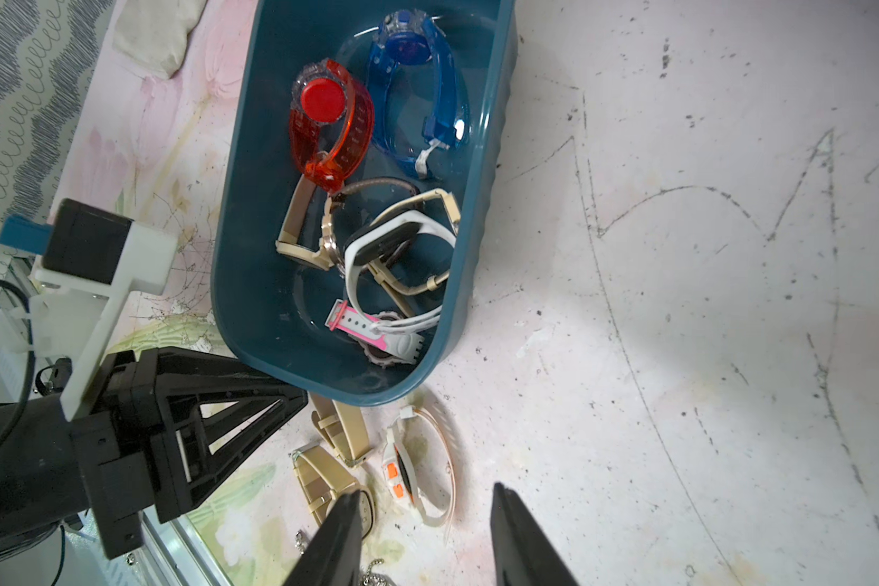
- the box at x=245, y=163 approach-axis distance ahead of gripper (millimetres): 179
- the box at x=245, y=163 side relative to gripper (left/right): left
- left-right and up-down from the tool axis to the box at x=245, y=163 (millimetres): left by 116, up by 64
